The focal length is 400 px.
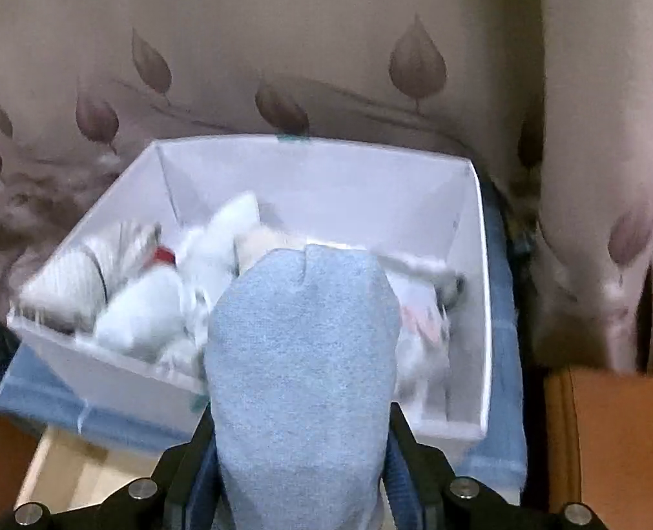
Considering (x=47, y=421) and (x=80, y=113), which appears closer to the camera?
(x=47, y=421)

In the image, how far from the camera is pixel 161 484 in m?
0.072

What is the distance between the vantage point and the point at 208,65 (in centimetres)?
36.3

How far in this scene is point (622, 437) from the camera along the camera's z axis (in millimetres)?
213

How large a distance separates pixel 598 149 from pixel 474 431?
221mm

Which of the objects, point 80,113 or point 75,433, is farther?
point 80,113

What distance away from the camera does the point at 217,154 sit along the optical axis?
339mm

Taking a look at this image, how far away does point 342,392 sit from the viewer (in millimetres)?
85

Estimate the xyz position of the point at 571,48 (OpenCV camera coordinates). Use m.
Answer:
(0.167, -0.151, 0.204)

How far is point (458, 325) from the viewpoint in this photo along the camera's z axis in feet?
0.781

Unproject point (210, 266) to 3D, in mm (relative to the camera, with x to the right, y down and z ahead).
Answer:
(-94, 1, 314)

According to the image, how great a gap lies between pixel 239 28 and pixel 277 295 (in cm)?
33.4

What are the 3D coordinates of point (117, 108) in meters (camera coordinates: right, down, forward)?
(-0.258, -0.205, 0.429)

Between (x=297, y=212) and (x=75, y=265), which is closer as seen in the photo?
(x=75, y=265)

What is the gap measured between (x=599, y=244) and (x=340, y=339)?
306 mm

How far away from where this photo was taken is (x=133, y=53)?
14.03 inches

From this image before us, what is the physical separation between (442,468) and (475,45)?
0.335 metres

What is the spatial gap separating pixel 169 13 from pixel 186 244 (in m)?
0.244

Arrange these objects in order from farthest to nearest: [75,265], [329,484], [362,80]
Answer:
1. [362,80]
2. [75,265]
3. [329,484]

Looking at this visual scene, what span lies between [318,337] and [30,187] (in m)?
0.651

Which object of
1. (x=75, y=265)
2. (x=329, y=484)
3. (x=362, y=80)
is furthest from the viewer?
(x=362, y=80)

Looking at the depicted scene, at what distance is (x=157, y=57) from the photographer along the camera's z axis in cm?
35.9

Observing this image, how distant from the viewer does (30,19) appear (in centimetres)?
30.3
